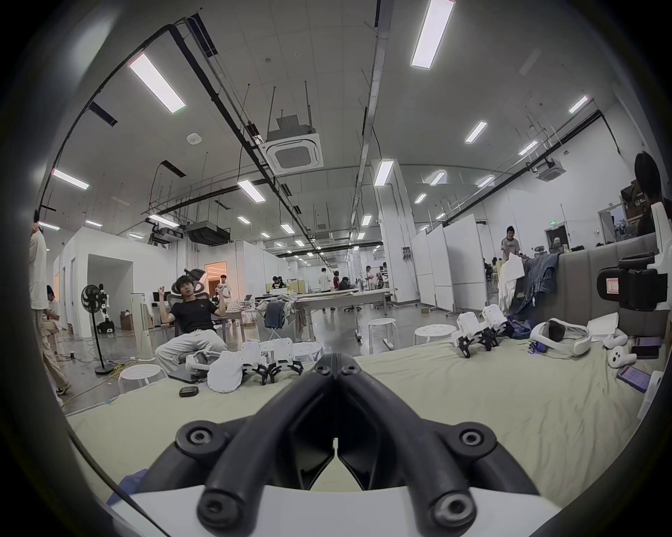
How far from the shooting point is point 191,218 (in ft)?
20.436

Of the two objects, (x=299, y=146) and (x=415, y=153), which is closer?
(x=299, y=146)

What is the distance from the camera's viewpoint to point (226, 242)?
6.846m

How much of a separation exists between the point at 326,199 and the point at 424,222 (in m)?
4.099

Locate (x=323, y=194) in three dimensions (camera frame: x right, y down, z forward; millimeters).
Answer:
(-491, -2882, 7293)

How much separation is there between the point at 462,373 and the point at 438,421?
280 millimetres

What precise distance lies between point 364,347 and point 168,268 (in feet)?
24.369

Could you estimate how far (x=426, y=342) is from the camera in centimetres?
126.2

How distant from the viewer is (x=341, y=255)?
7.723 meters

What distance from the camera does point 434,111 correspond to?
3798 mm

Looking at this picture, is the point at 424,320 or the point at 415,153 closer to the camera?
the point at 424,320

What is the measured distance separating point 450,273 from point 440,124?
176.26 inches

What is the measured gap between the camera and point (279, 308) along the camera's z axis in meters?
2.201

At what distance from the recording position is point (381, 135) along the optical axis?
4955mm

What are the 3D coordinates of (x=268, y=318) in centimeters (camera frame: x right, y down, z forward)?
(-79.8, 58.4, 218.2)

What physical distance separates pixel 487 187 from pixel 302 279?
28.570ft

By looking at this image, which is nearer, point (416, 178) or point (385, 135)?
point (385, 135)

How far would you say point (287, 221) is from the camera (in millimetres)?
7948

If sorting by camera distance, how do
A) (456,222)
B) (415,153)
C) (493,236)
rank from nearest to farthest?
1. (456,222)
2. (415,153)
3. (493,236)

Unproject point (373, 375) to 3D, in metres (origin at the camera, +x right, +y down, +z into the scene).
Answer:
(0.150, 0.434, 0.720)

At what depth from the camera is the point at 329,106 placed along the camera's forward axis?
12.440 ft

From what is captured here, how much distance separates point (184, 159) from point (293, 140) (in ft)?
14.426

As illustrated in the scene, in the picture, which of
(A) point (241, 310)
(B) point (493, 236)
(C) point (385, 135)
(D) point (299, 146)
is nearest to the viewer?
(A) point (241, 310)
